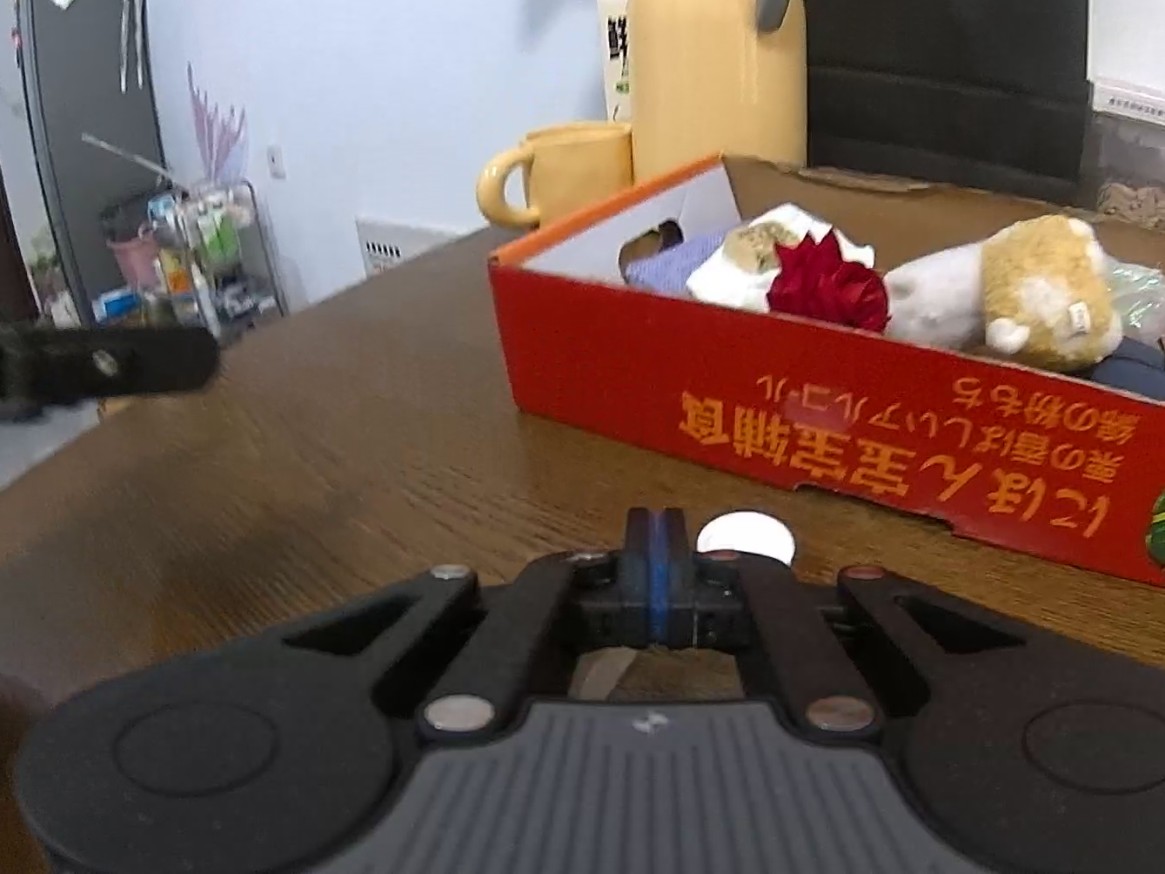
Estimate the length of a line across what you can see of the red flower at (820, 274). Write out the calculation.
Real size ~ 4.0 cm
Edges: (780, 267), (884, 286)
Size in the image = sqrt((884 - 780)**2 + (286 - 267)**2) = 106 px
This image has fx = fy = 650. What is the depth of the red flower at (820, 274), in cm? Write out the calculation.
Distance from the camera = focal length * real size / size in the image = 650 * 4.0 / 106 = 24.5 cm
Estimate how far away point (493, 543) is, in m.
0.216
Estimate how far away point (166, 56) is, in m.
1.618
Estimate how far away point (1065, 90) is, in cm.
39.5
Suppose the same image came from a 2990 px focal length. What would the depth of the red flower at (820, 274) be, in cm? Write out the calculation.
Distance from the camera = focal length * real size / size in the image = 2990 * 4.0 / 106 = 112.8 cm
